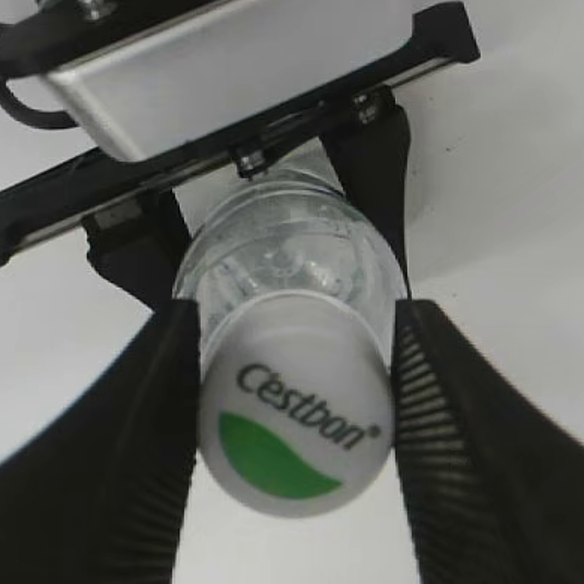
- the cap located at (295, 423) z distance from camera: 10.1 cm
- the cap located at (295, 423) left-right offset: Left by 0.1 cm
